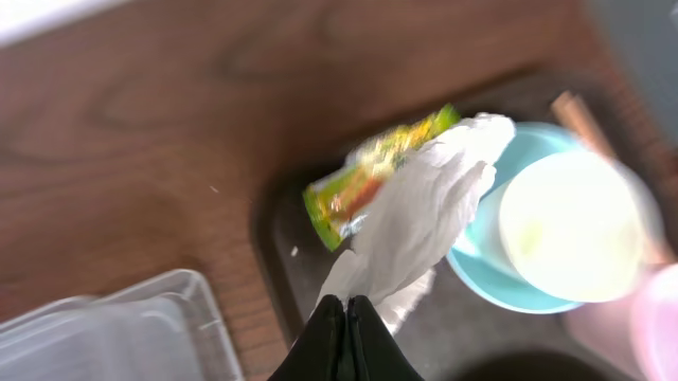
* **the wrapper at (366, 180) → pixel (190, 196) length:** 5.6 inches
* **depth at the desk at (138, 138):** 11.3 inches
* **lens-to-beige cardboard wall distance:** Not in frame
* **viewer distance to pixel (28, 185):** 11.1 inches
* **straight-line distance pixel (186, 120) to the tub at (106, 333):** 6.9 inches
